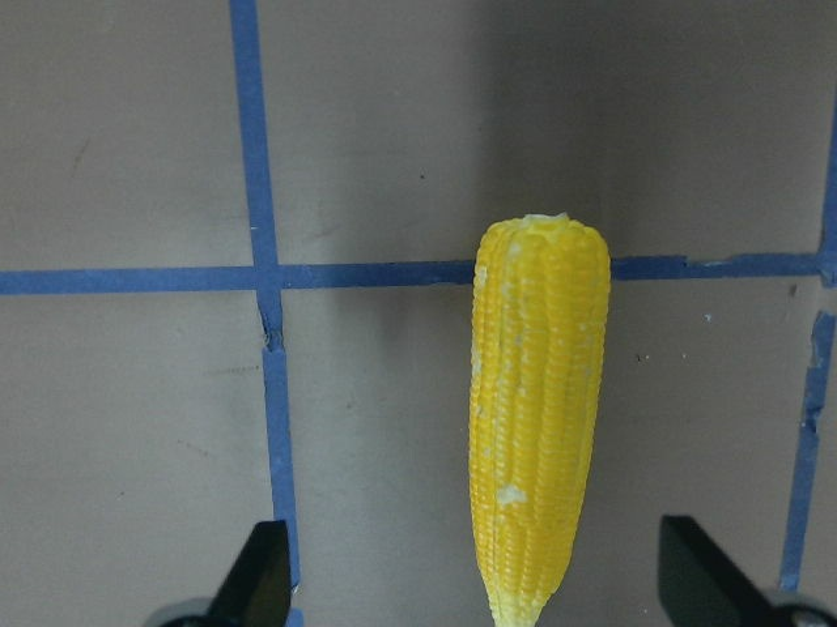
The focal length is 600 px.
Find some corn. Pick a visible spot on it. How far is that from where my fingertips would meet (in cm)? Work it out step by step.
Where the fingertips would meet: pixel (468, 532), depth ≈ 16.0 cm
Corn: pixel (542, 273), depth ≈ 17.9 cm
Forward = object depth - fingertip depth = 17.9 - 16.0 = 1.9 cm
Right of the fingertips ≈ 2.3 cm
Down from the fingertips ≈ -7.0 cm
Total distance = √(forward² + right² + down²) = √(1.9² + 2.3² + (-7.0)²) = 7.6 cm
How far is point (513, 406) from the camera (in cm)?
19.1
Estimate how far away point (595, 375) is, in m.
0.192
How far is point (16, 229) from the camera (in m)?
0.226
